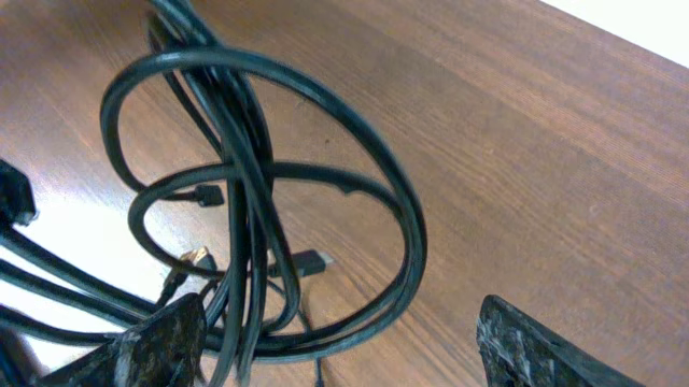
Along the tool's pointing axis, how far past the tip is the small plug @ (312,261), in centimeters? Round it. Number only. 24
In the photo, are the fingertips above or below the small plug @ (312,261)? below
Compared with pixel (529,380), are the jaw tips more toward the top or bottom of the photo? top
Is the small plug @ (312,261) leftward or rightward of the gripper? left
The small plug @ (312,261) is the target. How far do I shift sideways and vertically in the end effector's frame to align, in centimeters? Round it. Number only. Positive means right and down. [-3, 15]
